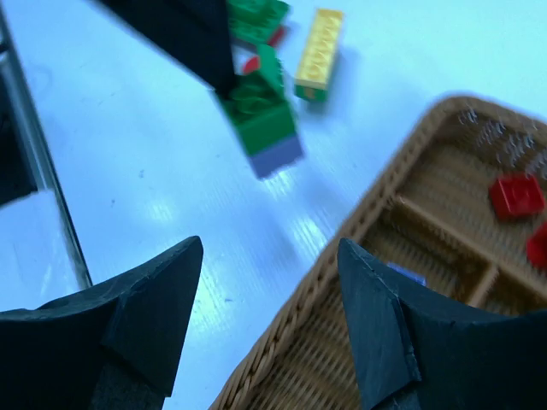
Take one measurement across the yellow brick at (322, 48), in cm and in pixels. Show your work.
Real size ~ 3.2 cm
Edges: (306, 44), (336, 52)
Apparent size = sqrt((336 - 306)**2 + (52 - 44)**2) = 31 px
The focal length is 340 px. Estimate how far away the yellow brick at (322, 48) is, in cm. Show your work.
Depth = focal length * real size / apparent size = 340 * 3.2 / 31 = 35.1 cm
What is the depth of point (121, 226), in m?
0.34
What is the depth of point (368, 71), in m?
0.38
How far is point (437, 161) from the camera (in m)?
0.32
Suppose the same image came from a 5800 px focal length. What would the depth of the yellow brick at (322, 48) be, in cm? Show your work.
Depth = focal length * real size / apparent size = 5800 * 3.2 / 31 = 598.7 cm
